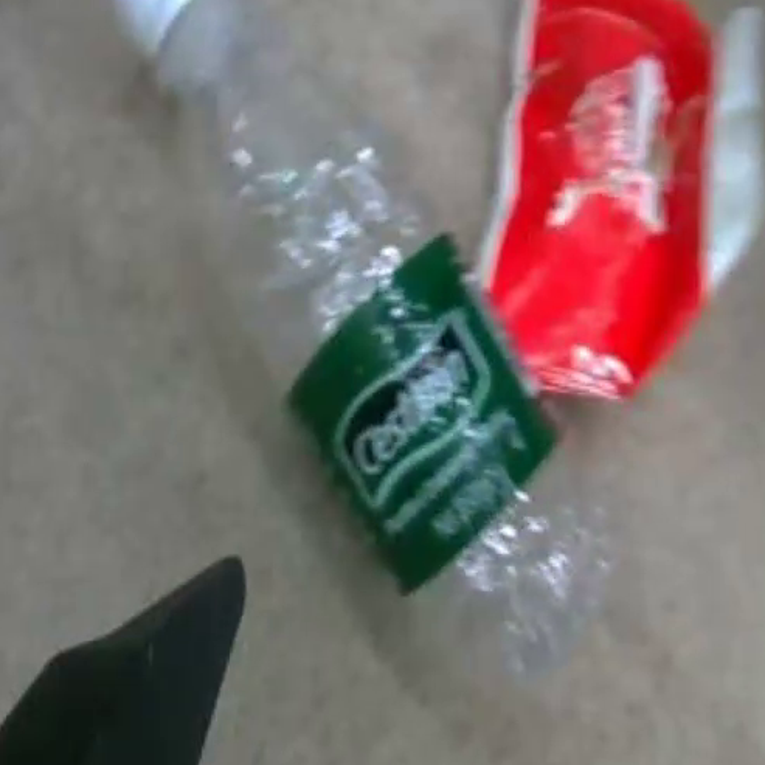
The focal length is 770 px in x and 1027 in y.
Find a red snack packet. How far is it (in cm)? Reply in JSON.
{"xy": [601, 259], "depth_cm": 27.0}
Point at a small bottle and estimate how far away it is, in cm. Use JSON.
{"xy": [390, 357], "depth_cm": 19.4}
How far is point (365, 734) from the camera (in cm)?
22.2
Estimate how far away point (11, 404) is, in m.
0.19
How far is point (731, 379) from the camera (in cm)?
34.7
